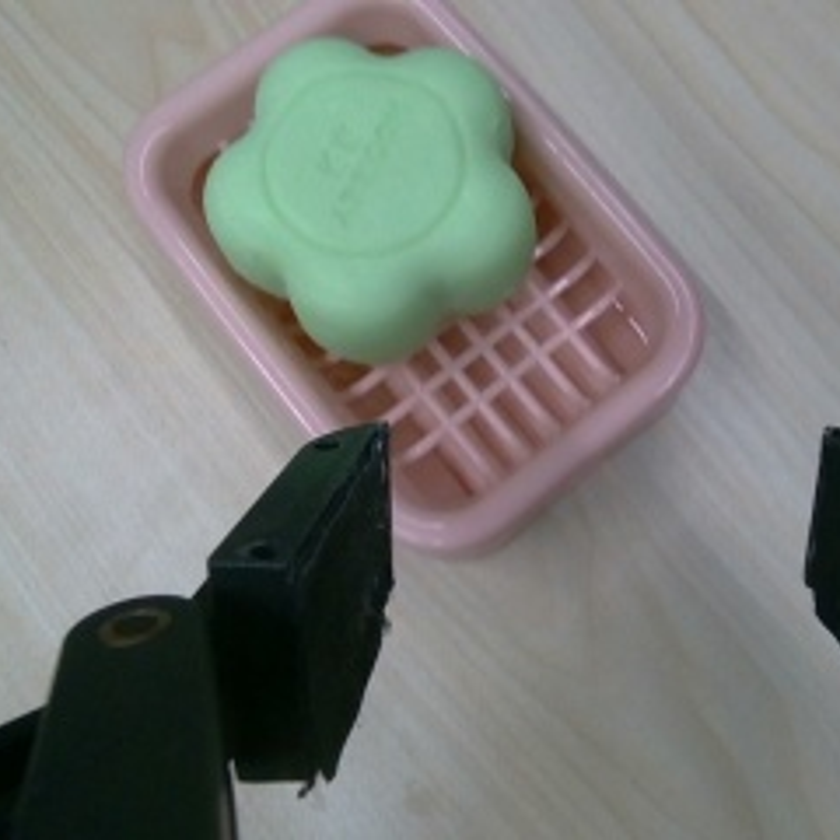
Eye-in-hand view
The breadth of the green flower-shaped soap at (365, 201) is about 6.3 centimetres.
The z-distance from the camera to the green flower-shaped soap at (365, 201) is 14.4 centimetres.
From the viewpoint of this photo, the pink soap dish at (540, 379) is 17.8 centimetres away.
